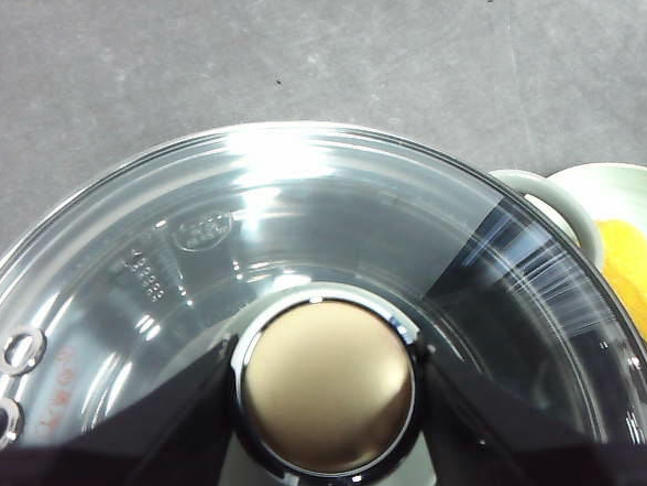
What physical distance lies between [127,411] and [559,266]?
0.163m

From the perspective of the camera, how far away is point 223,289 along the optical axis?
8.66 inches

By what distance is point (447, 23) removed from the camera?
1.533ft

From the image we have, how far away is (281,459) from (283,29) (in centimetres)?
41.7

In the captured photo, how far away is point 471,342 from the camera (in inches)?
8.47

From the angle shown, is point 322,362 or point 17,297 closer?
point 322,362

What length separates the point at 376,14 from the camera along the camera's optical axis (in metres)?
0.467

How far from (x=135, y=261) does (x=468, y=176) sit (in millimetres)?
139

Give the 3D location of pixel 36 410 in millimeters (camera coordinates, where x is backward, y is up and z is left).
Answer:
(-179, -60, 102)

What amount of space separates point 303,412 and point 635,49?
1.681 feet

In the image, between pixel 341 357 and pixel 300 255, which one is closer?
pixel 341 357

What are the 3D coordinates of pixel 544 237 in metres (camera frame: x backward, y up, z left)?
(-0.196, 0.002, -0.087)

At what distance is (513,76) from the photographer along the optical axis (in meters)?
0.439

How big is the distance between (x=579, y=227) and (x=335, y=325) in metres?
0.161

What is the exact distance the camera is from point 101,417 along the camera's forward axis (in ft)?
0.644

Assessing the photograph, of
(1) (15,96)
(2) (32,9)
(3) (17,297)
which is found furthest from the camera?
(2) (32,9)

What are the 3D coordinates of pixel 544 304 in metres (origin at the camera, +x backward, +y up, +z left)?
(-0.194, -0.024, -0.086)

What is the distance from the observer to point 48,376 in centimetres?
18.3

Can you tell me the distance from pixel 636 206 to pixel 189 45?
0.377 metres

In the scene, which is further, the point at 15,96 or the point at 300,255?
the point at 15,96

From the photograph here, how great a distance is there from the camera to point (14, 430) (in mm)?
171

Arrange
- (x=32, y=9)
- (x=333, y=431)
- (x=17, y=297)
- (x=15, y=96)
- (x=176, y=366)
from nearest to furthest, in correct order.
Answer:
1. (x=333, y=431)
2. (x=17, y=297)
3. (x=176, y=366)
4. (x=15, y=96)
5. (x=32, y=9)

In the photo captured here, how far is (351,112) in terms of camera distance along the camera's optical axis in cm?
40.7
